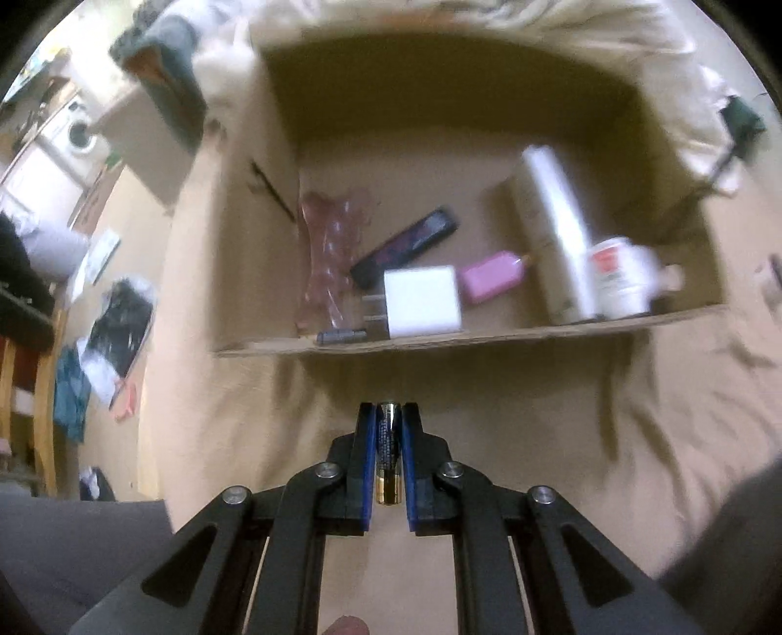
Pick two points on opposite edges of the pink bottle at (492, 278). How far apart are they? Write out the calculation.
True span ≈ 2.5 cm
Endpoints: (483, 258), (500, 294)
Span in pixels = sqrt((500 - 483)^2 + (294 - 258)^2) = 40 px
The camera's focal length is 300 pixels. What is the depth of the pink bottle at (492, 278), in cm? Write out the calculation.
Distance = focal length * true span / span in pixels = 300 * 2.5 / 40 = 18.8 cm
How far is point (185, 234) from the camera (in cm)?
23.9
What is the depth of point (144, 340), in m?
0.746
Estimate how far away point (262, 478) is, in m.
0.159
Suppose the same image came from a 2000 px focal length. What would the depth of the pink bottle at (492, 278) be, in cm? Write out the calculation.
Distance = focal length * true span / span in pixels = 2000 * 2.5 / 40 = 125.0 cm
